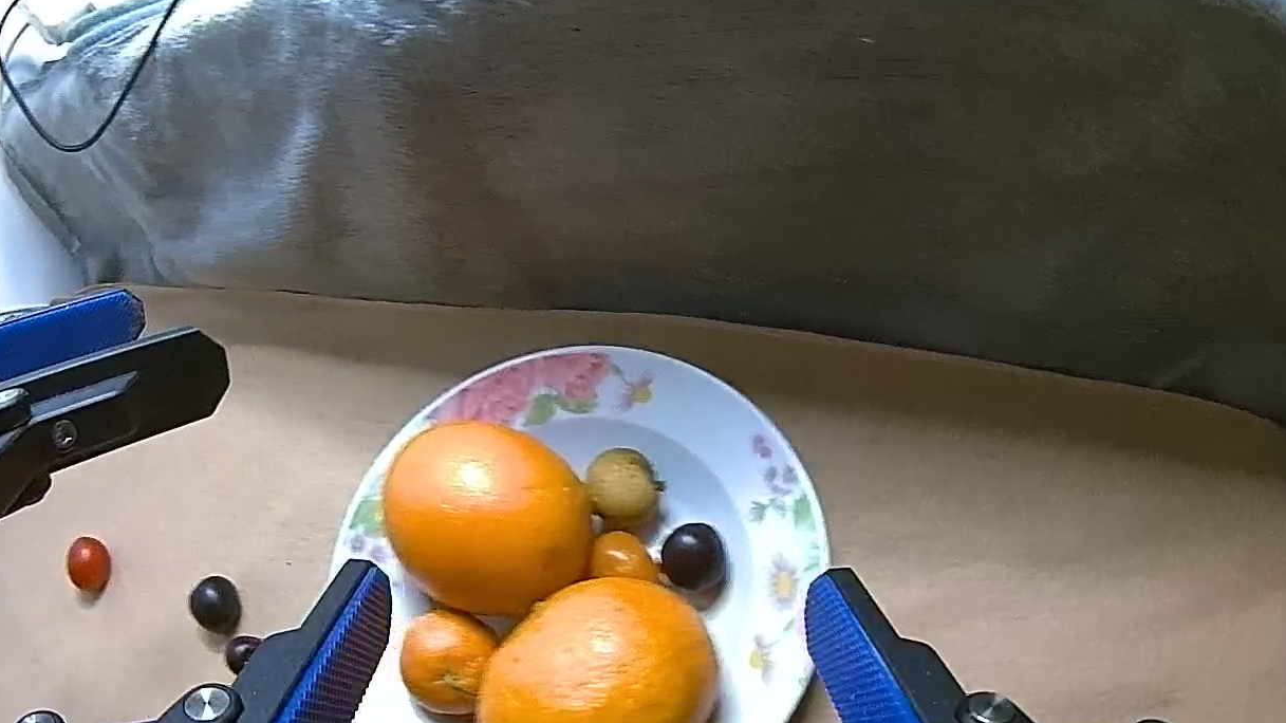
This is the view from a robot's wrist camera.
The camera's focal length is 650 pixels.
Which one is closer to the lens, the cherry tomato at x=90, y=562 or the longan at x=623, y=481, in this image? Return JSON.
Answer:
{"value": "longan"}
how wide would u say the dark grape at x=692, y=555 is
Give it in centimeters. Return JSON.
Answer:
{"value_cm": 2.2}
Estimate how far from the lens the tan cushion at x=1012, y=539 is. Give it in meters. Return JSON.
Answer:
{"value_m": 0.196}
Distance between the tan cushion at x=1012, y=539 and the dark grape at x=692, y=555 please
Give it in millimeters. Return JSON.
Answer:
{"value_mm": 119}
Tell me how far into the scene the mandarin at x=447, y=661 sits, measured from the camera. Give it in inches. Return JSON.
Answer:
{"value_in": 7.7}
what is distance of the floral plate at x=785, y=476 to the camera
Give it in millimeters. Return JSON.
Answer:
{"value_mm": 209}
